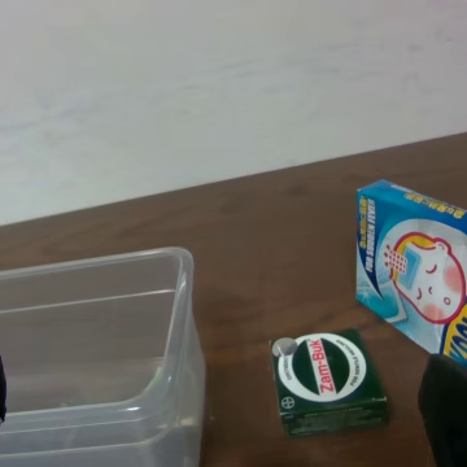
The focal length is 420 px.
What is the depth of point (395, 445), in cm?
24.5
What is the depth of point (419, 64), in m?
0.528
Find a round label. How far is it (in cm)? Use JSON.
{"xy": [321, 370], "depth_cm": 26.9}
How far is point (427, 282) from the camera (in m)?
0.275
